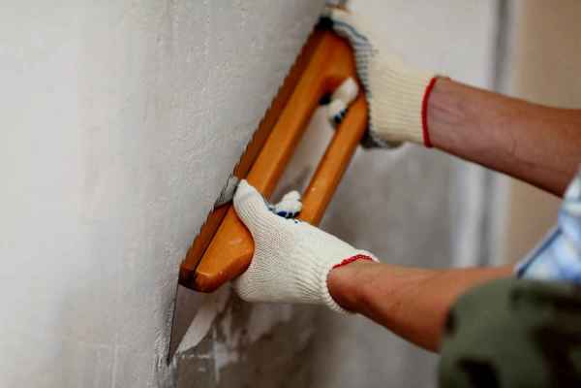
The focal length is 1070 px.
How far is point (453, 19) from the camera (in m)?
1.77
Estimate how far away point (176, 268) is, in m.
1.18
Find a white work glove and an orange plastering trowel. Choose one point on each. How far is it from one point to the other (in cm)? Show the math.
White work glove: at (288, 255), depth ≈ 117.7 cm
Orange plastering trowel: at (269, 165), depth ≈ 125.5 cm
Gap in the image plane ≈ 10.3 cm
Depth gap = 125.5 − 117.7 = 7.8 cm
Total distance = √(gap in the image plane² + depth gap²) = √(10.3² + 7.8²) = 12.9 cm
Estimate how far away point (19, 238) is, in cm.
100.3
